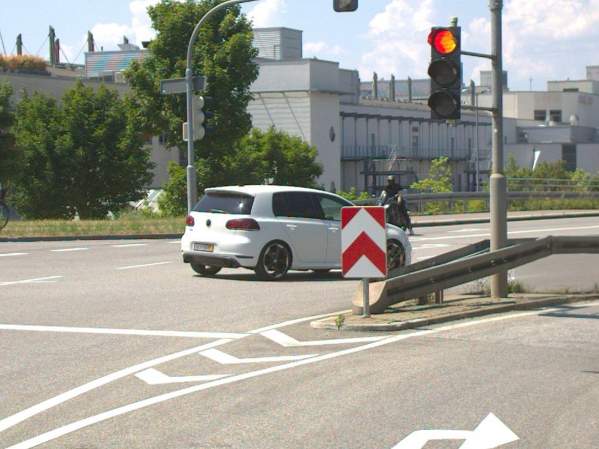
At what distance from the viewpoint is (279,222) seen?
29.1 m

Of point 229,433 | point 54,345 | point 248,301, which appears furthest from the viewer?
point 248,301

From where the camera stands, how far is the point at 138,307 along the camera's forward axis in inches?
858

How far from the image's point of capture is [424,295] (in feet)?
72.2

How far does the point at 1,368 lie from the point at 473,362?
14.3 feet

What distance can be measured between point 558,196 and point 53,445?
67300 millimetres

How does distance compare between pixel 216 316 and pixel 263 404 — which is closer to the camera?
pixel 263 404

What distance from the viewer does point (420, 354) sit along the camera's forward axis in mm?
17200

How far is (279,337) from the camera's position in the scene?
725 inches

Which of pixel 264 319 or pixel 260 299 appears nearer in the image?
pixel 264 319

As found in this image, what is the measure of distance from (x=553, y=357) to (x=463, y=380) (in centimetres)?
249

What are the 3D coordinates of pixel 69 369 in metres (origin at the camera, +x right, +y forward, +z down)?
(-1.83, 14.97, 1.15)

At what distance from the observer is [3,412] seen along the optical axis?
40.0ft

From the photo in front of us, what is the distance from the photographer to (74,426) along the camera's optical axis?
38.4 feet

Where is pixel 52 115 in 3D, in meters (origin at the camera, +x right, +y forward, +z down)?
(-10.30, 78.62, -4.54)

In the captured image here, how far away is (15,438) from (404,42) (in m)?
9.94

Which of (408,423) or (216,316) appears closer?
(408,423)

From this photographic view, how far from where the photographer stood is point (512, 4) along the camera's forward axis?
24825mm

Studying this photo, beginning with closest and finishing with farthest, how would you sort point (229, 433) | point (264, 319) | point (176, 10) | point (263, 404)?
point (229, 433)
point (263, 404)
point (264, 319)
point (176, 10)

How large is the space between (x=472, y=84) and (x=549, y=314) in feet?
9.64

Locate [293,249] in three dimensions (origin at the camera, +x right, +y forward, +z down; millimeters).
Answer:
(-82, 29300, 375)

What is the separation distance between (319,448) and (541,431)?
1.82 m

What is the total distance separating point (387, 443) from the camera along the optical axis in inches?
454
